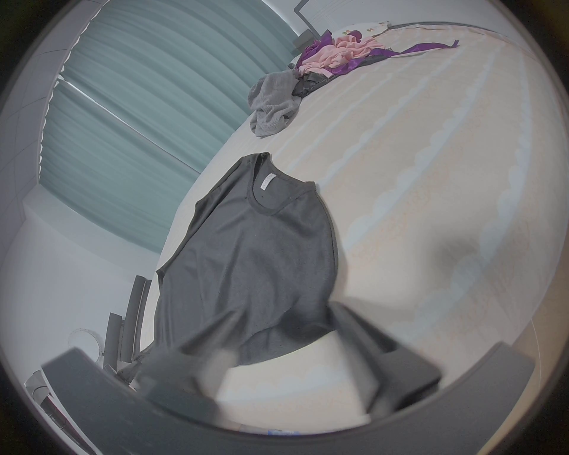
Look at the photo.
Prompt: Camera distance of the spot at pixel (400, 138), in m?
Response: 0.118

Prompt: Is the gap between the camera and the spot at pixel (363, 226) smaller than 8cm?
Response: No.

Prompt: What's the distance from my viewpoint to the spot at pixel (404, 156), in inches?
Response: 4.3

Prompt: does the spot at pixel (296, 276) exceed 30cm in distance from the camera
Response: No.

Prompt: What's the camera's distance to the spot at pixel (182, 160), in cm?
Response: 135.6

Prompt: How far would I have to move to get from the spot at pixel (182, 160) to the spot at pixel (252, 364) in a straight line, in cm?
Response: 182.5

